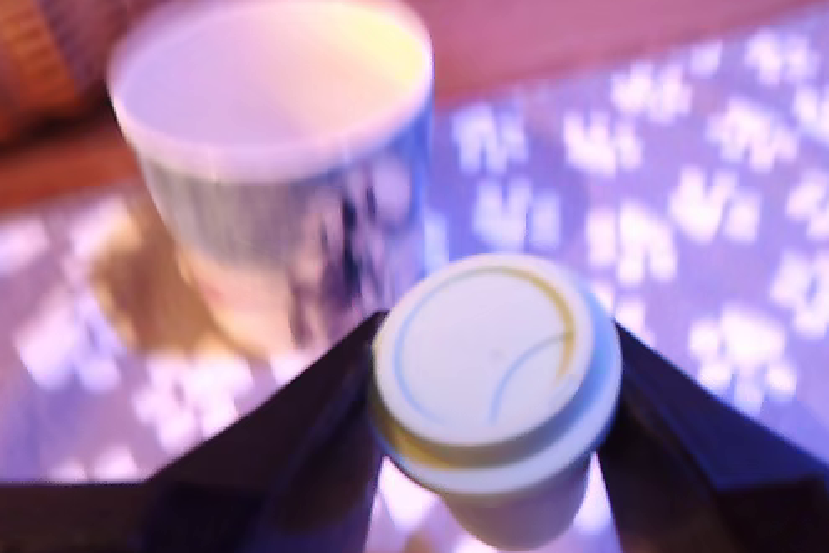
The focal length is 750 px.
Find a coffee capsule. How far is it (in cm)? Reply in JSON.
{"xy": [493, 381], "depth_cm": 9.8}
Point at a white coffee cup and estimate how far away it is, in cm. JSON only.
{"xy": [273, 136], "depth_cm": 24.8}
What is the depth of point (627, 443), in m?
0.098
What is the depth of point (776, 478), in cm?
7.5
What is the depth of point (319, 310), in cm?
21.0
